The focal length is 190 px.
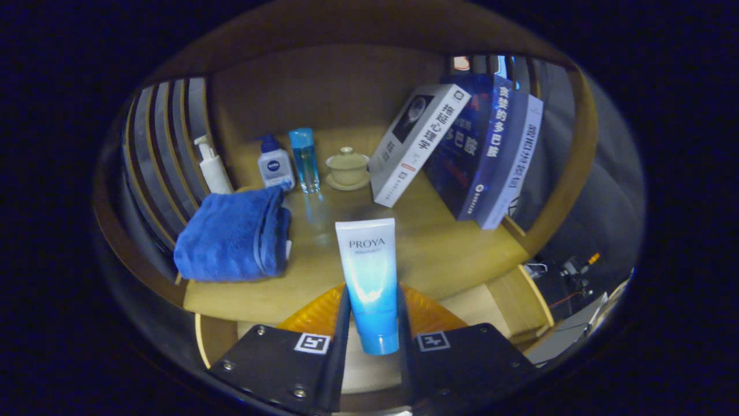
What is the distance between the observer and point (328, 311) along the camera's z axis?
100mm

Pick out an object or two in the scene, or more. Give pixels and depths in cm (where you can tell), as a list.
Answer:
- wooden counter (439,255): 23.6 cm
- saucer (349,188): 33.3 cm
- tube (368,277): 12.6 cm
- blue cap (269,144): 27.3 cm
- clear blue bottle (303,159)
- white pump bottle (212,169)

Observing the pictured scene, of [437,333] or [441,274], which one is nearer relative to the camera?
[437,333]

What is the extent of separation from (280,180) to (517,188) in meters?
0.402

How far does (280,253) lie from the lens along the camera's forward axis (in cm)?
20.3

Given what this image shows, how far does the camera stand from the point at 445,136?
28.9 centimetres

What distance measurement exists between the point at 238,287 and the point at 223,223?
9.6 centimetres

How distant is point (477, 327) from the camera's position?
2.58 inches

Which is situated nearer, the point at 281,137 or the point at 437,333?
the point at 437,333

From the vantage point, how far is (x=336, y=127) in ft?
1.124

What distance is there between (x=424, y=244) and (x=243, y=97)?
453mm

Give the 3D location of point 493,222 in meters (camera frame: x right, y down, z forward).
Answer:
(0.191, 0.013, 0.261)

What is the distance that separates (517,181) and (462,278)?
0.171 metres

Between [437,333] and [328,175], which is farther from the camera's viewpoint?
[328,175]

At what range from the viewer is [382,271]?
12.7 cm

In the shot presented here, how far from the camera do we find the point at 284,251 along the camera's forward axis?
21.9cm

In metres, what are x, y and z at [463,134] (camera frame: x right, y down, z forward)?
(0.133, -0.139, 0.236)

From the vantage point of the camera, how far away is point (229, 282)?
0.592ft
